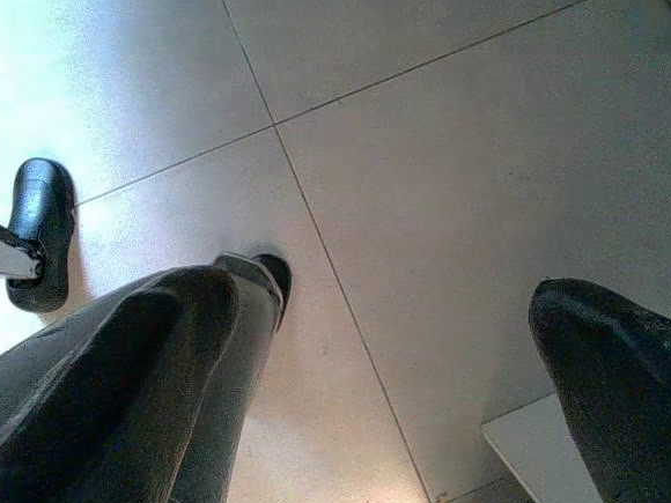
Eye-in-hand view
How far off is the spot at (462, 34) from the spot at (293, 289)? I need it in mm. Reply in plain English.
Looks like 395 millimeters.
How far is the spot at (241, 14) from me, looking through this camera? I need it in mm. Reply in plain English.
Looks like 575 millimeters.
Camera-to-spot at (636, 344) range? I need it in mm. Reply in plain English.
Approximately 67 millimeters.
